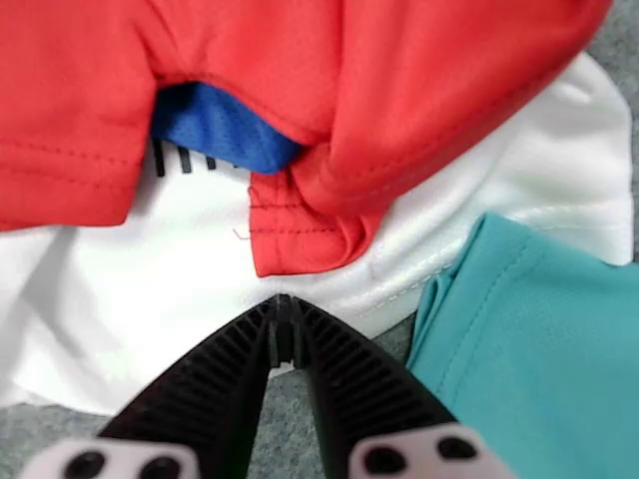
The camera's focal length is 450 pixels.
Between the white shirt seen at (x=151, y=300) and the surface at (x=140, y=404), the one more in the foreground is the surface at (x=140, y=404).
